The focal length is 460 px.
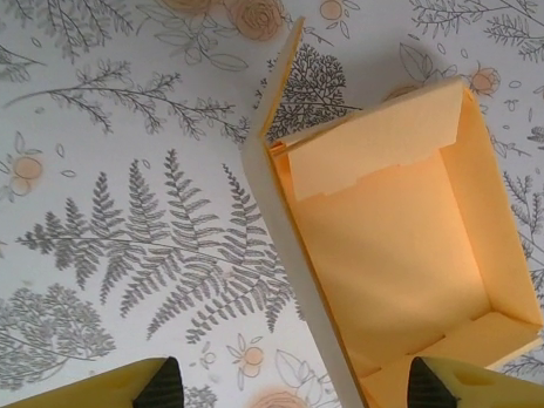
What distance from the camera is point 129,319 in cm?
24.5

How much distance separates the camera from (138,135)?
9.59 inches

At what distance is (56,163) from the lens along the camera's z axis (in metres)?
0.237

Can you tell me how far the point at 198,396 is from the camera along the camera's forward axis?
25.3 centimetres

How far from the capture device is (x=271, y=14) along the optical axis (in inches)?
9.99

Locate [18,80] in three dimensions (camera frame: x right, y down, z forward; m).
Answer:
(-0.127, -0.062, 0.232)

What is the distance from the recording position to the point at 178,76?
0.246 m

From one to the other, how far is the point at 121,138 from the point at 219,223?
68 mm

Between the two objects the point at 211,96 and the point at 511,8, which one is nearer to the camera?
the point at 211,96

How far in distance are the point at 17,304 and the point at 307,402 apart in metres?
0.167

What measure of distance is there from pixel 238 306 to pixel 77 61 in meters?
0.154

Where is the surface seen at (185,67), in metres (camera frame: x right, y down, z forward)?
(-0.046, -0.073, 0.247)

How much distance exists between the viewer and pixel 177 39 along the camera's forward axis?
9.67 inches

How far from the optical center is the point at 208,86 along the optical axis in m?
0.249

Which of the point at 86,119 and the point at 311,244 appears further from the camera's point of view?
the point at 311,244

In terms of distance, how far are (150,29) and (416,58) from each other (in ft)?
0.500

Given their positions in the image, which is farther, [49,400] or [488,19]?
[488,19]

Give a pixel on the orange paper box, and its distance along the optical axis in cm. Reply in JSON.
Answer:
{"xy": [406, 246], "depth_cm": 27.0}
